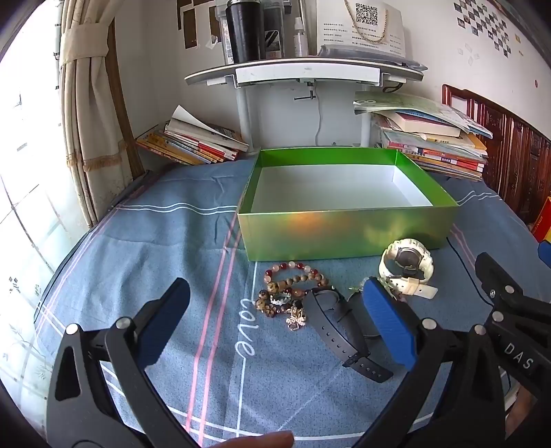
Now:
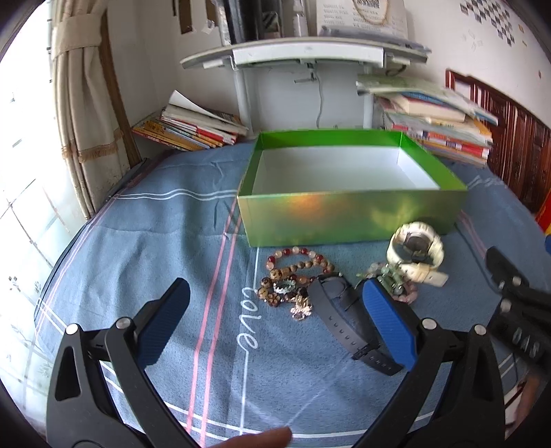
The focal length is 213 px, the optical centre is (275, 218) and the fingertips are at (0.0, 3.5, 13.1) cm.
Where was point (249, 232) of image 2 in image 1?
[248, 247]
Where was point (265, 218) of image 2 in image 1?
[263, 234]
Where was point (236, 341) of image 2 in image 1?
[234, 348]
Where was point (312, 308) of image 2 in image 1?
[306, 319]
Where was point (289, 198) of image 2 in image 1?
[287, 216]
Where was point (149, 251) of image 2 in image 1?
[152, 262]
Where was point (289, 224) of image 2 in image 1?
[286, 240]
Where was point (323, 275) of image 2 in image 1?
[317, 288]
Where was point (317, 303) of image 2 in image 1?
[311, 314]
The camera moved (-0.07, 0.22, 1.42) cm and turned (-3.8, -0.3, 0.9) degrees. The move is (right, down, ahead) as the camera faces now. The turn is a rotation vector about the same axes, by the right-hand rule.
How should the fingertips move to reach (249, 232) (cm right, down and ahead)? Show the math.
Same point in image 1: (248, 247)
Lens distortion: small
Without the rotation = (248, 247) rotated by (3.8, 0.3, -0.9) degrees = (250, 233)
Disparity in x = 250 − 249 = 1 px, too small to triangulate
Depth by eye ≈ 23.3 cm
Right of the camera = (x − centre x) × depth ÷ focal length = (249 − 275) × 23.3 ÷ 213 = -2.8 cm
Down from the camera = (y − centre y) × depth ÷ focal length = (232 − 218) × 23.3 ÷ 213 = 1.5 cm
Offset = (right, down, depth) − fingertips = (-2.8, 1.5, 23.3) − (0.0, 3.5, 13.1) = (-2.8, -2.0, 10.2) cm
Between the fingers? no
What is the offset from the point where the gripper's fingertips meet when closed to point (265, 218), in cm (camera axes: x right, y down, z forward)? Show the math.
Same point in image 1: (263, 234)
Lens distortion: small
Without the rotation = (263, 234) rotated by (3.8, 0.3, -0.9) degrees = (264, 220)
Disparity in y = 220 − 218 = 2 px, too small to triangulate
Depth by eye ≈ 21.7 cm
Right of the camera = (x − centre x) × depth ÷ focal length = (265 − 275) × 21.7 ÷ 213 = -1.0 cm
Down from the camera = (y − centre y) × depth ÷ focal length = (218 − 218) × 21.7 ÷ 213 = 0.0 cm
Offset = (right, down, depth) − fingertips = (-1.0, 0.0, 21.7) − (0.0, 3.5, 13.1) = (-1.0, -3.5, 8.6) cm
Between the fingers? no
